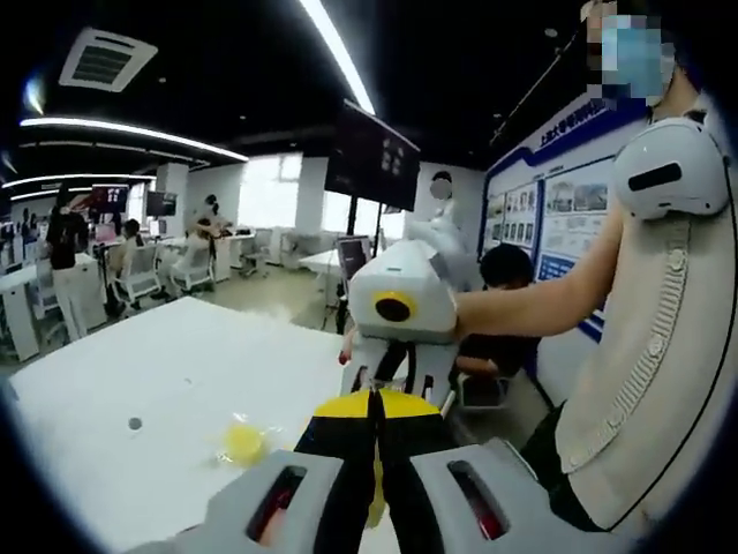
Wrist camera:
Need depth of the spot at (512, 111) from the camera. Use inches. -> around 85.9 in
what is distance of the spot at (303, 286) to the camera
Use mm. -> around 4101 mm
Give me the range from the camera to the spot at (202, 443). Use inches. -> around 11.9 in
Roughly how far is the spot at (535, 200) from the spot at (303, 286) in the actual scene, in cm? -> around 369.1 cm
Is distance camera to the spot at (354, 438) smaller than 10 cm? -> yes
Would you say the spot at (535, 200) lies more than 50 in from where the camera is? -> yes
